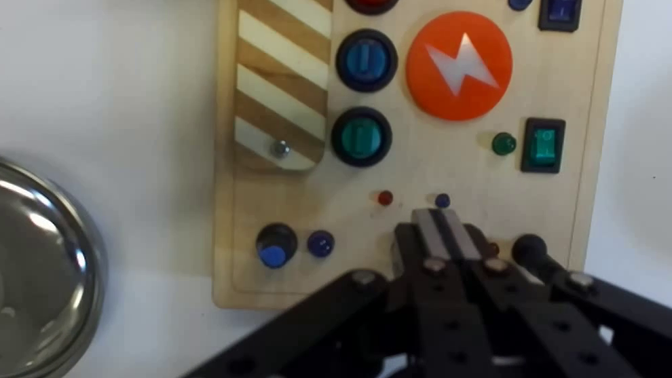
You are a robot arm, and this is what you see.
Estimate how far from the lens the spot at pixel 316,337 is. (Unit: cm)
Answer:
10.0cm
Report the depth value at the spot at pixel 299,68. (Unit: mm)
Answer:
176mm
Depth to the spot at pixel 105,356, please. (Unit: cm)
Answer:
22.4cm
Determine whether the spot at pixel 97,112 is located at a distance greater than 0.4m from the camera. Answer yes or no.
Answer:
no
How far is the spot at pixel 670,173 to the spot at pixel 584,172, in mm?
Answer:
67mm
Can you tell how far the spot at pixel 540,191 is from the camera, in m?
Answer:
0.195m
